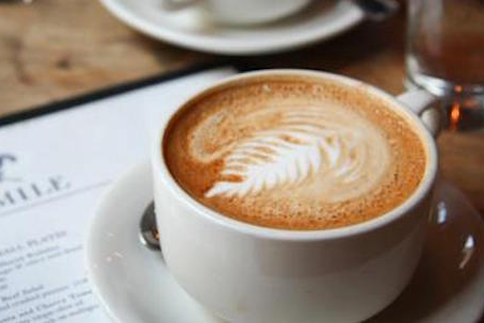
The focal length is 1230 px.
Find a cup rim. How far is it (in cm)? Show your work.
Pixel: (310, 233)
Edge pixels: (153, 168), (437, 164)
Span in pixels = √((437 − 153)² + (168 − 164)²) = 284 px
Actual span ≈ 9.7 cm
Distance from the camera = focal length × actual span / span in pixels = 1230 × 9.7 / 284 = 42.0 cm
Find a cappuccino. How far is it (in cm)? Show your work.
Pixel: (294, 153)
Edge pixels: (162, 144), (425, 162)
Span in pixels = √((425 − 162)² + (162 − 144)²) = 264 px
Actual span ≈ 9.6 cm
Distance from the camera = focal length × actual span / span in pixels = 1230 × 9.6 / 264 = 44.7 cm
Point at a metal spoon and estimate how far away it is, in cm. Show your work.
Pixel: (150, 228)
Edge pixels: (151, 201), (151, 249)
Span in pixels = 249 − 201 = 48 px
Actual span ≈ 1.9 cm
Distance from the camera = focal length × actual span / span in pixels = 1230 × 1.9 / 48 = 48.7 cm
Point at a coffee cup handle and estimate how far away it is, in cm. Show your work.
Pixel: (423, 109)
Edge pixels: (409, 90), (441, 129)
Span in pixels = √((441 − 409)² + (129 − 90)²) = 50 px
Actual span ≈ 1.9 cm
Distance from the camera = focal length × actual span / span in pixels = 1230 × 1.9 / 50 = 46.7 cm
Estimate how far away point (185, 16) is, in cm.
62.3
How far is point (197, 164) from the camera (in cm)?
45.0
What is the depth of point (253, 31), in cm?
61.7
